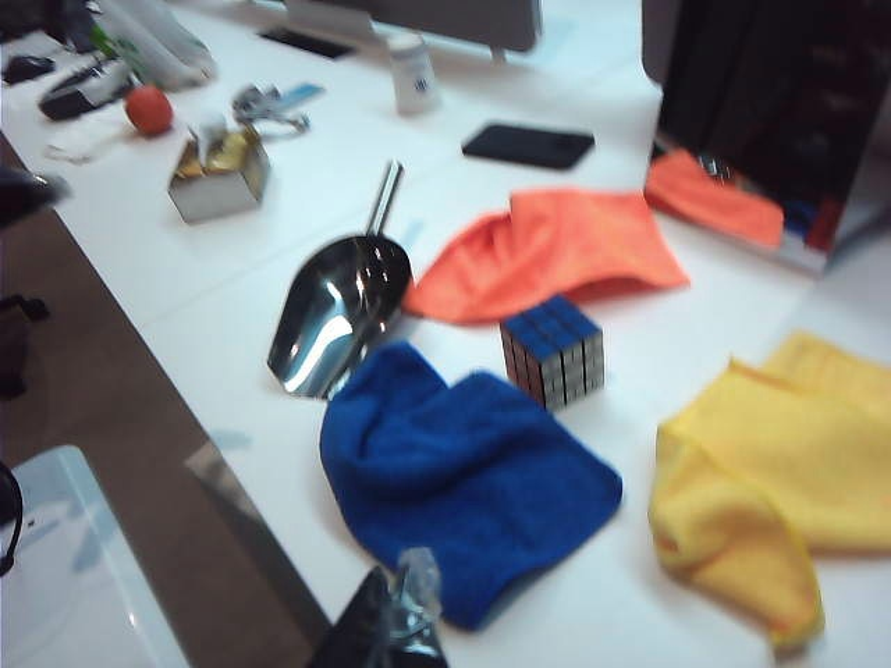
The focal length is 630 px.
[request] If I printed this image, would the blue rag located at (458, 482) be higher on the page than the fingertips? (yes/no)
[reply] Yes.
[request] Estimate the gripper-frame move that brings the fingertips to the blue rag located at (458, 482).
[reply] 0.007 m right, 0.236 m down, 0.257 m forward.
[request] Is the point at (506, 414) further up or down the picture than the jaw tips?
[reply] Up.
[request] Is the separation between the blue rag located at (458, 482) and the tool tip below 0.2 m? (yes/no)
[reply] No.
